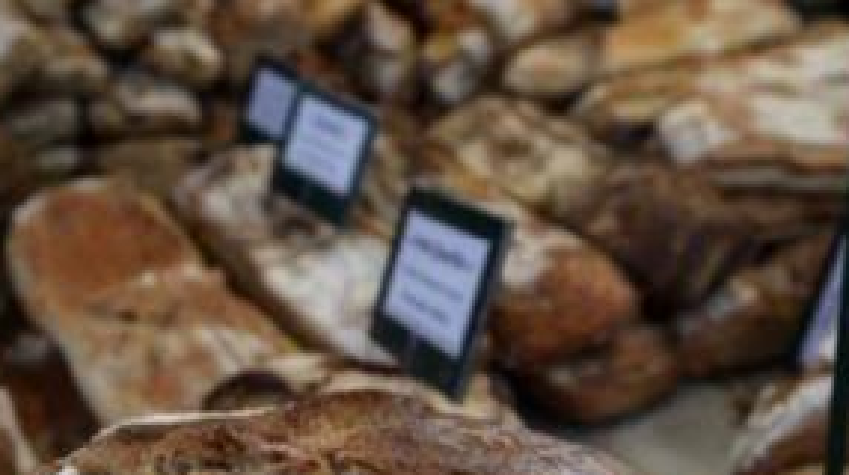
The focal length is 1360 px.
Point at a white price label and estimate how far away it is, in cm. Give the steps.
Pixel: (437, 283)
Edges: (434, 218), (443, 351)
Size in the image = √((443 − 434)² + (351 − 218)²) = 133 px
Real size ≈ 6.9 cm
Depth = focal length × real size / size in the image = 1360 × 6.9 / 133 = 70.6 cm
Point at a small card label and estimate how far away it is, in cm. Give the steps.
Pixel: (437, 286)
Edges: (425, 381), (452, 197)
Size in the image = √((452 − 425)² + (381 − 197)²) = 186 px
Real size ≈ 9.6 cm
Depth = focal length × real size / size in the image = 1360 × 9.6 / 186 = 70.2 cm
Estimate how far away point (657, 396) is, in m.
0.93
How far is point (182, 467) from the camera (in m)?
0.50
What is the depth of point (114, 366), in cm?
77.1
